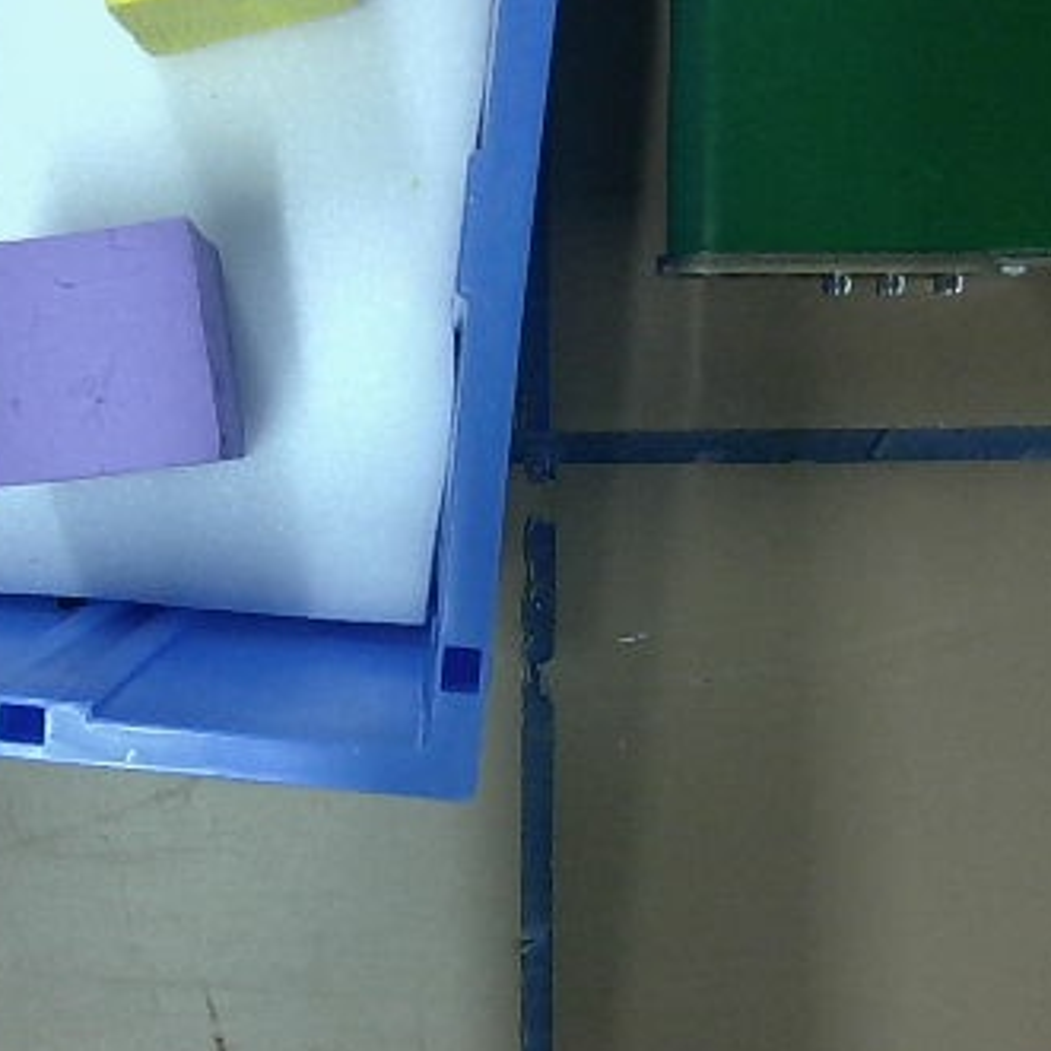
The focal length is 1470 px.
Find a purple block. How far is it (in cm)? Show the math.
Position in the image: (87, 328)
Edge pixels: (81, 234), (111, 470)
Span in the image = sqrt((111 - 81)**2 + (470 - 234)**2) = 238 px
Actual span ~ 5.7 cm
Distance = focal length * actual span / span in the image = 1470 * 5.7 / 238 = 35.2 cm
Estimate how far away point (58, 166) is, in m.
0.407
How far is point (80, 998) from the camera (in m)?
0.477
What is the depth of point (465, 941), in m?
0.470
